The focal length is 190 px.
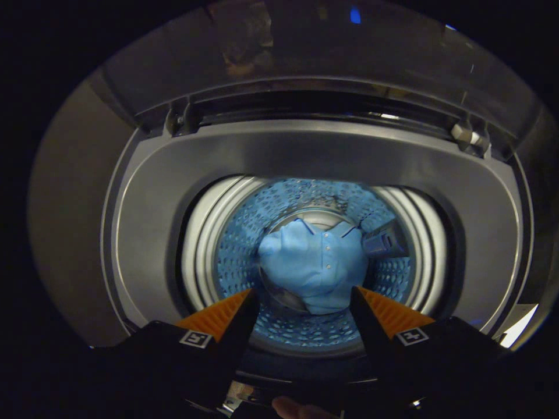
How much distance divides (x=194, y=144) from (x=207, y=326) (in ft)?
0.489

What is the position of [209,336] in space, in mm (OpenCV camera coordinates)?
(-37, 68, 68)

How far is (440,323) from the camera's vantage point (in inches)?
2.00

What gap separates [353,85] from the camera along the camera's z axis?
0.305 ft

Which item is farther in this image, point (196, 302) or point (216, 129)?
point (196, 302)

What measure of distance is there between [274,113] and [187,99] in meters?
0.078

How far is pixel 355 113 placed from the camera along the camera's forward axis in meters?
0.118

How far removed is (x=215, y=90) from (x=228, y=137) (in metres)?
0.048

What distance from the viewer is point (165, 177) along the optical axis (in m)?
0.158

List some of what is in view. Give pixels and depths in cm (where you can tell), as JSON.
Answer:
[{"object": "raised lid", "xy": [336, 52]}, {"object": "light blue buttoned shirt", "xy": [313, 264]}, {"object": "top-loading washing machine", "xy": [161, 192], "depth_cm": 16.1}, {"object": "perforated drum", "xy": [237, 250]}]

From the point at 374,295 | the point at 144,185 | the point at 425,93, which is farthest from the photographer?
the point at 144,185

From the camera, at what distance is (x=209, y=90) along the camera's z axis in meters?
0.112

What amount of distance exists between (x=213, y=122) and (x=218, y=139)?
30 mm

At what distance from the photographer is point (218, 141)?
0.132m

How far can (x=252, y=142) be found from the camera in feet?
0.422

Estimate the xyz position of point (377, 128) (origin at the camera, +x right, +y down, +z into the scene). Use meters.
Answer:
(0.061, -0.062, 0.102)

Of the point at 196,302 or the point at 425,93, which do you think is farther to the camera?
the point at 196,302

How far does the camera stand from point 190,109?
0.427 ft
